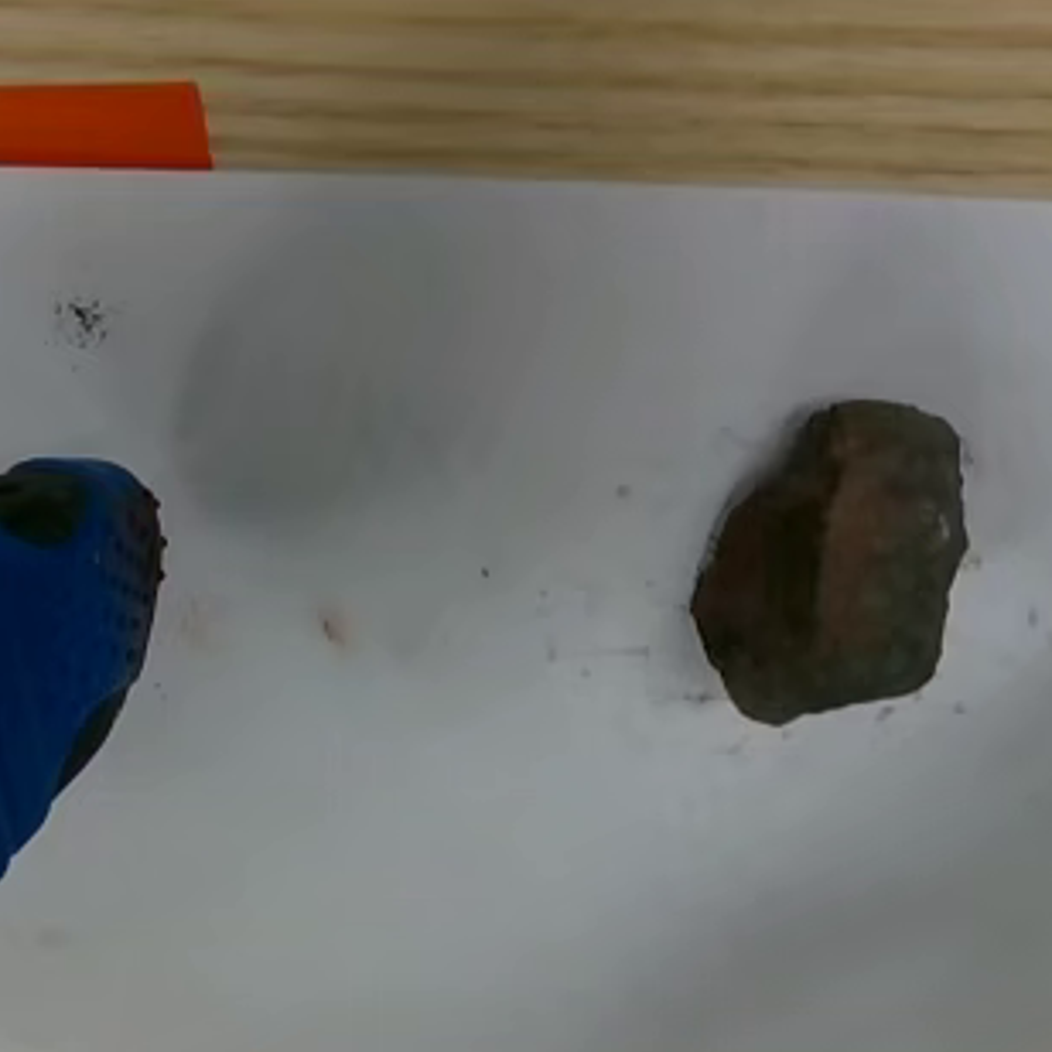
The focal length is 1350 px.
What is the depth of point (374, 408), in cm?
12.0
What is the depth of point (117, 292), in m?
0.115
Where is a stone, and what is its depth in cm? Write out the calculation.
Pixel: (828, 558)
Endpoints: (794, 719), (869, 400)
Apparent size = sqrt((869 - 794)^2 + (719 - 400)^2) = 328 px
True size ≈ 2.8 cm
Distance from the camera = focal length * true size / apparent size = 1350 * 2.8 / 328 = 11.5 cm
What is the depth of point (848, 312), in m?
0.115
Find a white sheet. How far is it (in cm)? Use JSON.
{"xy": [469, 1033], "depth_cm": 15.5}
